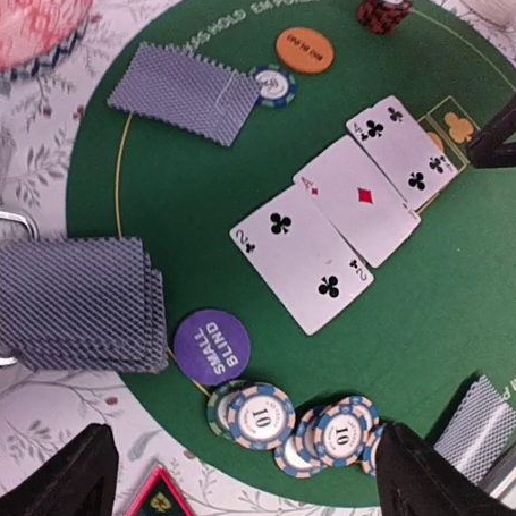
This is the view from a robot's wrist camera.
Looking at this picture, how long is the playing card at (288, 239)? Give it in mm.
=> 85
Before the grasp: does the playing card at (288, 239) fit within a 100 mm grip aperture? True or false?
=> true
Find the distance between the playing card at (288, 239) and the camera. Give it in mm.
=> 250
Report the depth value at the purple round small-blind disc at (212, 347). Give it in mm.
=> 229
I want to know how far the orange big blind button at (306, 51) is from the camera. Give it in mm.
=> 287
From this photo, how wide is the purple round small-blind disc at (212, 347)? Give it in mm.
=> 46
